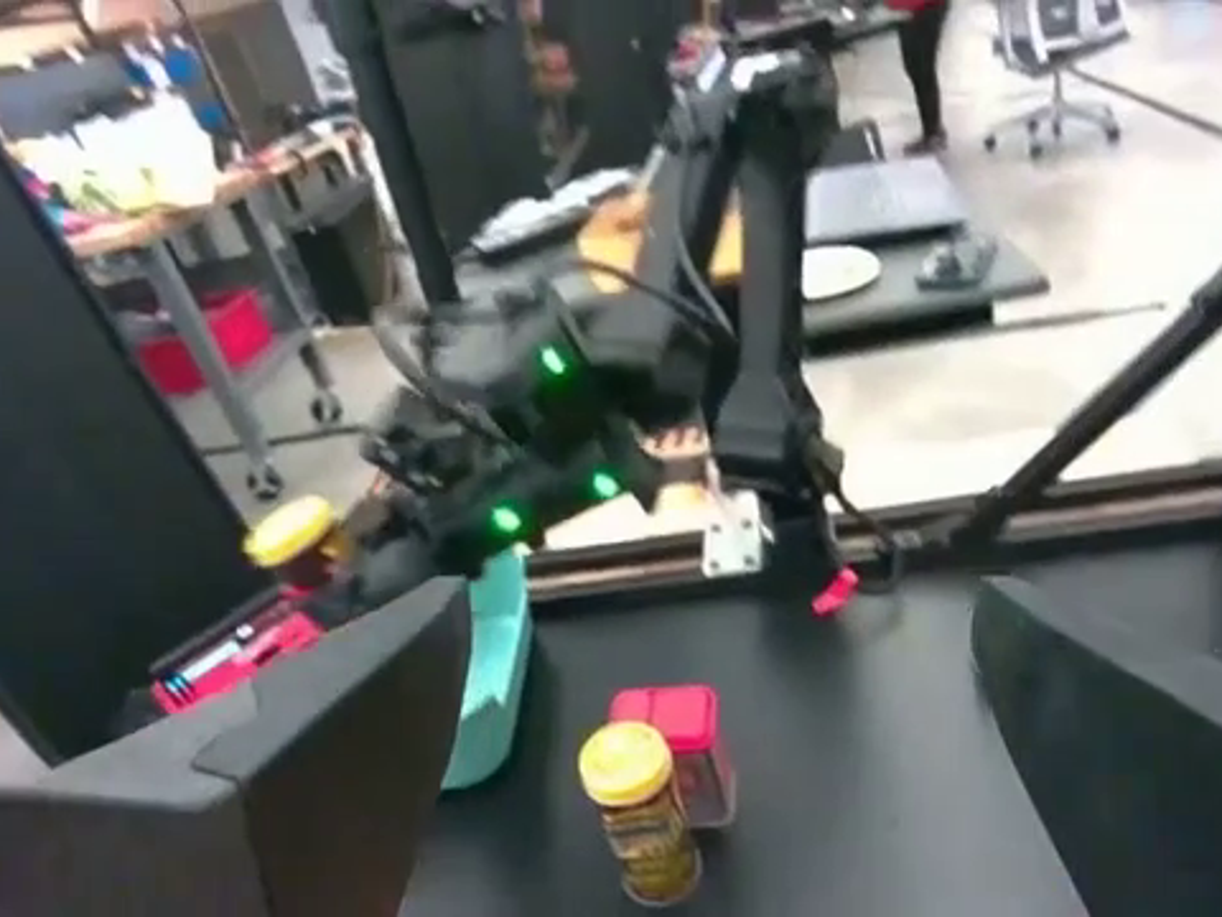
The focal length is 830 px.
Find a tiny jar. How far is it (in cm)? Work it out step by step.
Pixel: (625, 762)
Endpoints: (604, 824), (680, 803)
Size in the image = sqrt((680 - 604)**2 + (824 - 803)**2) = 79 px
Actual size ~ 4.3 cm
Depth = focal length * actual size / size in the image = 830 * 4.3 / 79 = 45.2 cm
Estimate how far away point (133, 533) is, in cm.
159.3
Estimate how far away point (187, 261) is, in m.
3.199
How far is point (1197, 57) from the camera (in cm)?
497.4
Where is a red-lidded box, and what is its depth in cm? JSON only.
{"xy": [675, 709], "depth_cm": 50.7}
